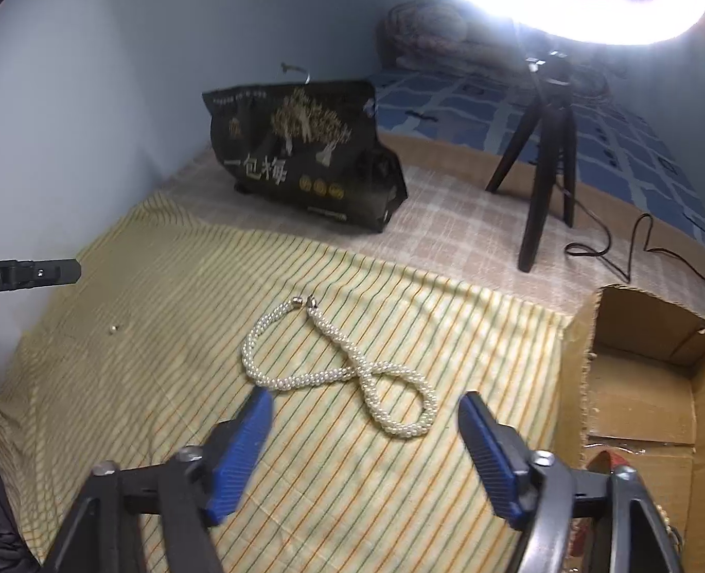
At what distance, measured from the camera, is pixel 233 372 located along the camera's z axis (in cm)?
22.5

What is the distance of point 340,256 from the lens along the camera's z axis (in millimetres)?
286

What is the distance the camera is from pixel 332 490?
0.164m

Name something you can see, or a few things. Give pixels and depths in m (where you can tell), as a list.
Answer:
- cardboard box (572,377): 0.152 m
- yellow striped cloth (163,279): 0.296 m
- black tripod (544,170): 0.226 m
- white pearl necklace (359,361)
- bead (113,329): 0.262 m
- black printed bag (303,155): 0.289 m

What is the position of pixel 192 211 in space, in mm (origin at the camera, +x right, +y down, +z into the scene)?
(-213, -103, 377)

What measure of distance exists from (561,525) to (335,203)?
0.299 meters

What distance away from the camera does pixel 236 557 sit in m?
0.136

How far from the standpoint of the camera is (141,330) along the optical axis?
0.258 m

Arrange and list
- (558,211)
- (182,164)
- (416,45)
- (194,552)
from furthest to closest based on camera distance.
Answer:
(416,45) → (182,164) → (558,211) → (194,552)

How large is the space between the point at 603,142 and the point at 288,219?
71.8 centimetres

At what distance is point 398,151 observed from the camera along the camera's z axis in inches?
16.62

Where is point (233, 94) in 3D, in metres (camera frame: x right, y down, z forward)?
(-0.129, -0.210, 0.280)

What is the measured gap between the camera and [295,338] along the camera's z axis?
24.0 centimetres

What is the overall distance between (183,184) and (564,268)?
1.735 ft

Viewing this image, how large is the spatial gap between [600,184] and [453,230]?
33.1 centimetres

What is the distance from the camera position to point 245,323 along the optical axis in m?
0.252

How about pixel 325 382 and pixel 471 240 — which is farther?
pixel 471 240

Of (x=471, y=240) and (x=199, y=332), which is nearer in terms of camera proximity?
(x=199, y=332)
